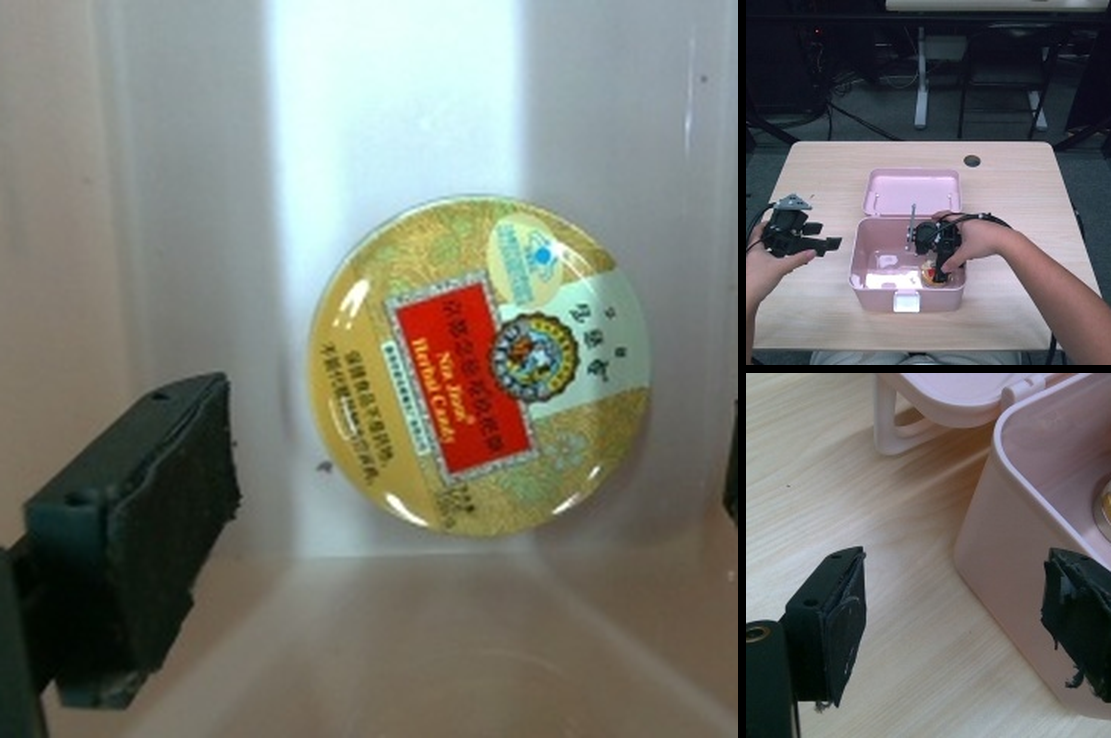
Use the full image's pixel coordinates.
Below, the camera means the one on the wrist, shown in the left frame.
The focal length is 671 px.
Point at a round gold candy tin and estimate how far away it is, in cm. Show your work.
Position in the image: (478, 364)
Endpoints: (308, 365), (650, 365)
Size in the image = 650 − 308 = 342 px
True size ≈ 6.8 cm
Distance = focal length × true size ÷ size in the image = 671 × 6.8 ÷ 342 = 13.3 cm
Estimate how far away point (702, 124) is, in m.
0.148
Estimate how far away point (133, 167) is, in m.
0.149
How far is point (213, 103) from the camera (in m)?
0.147
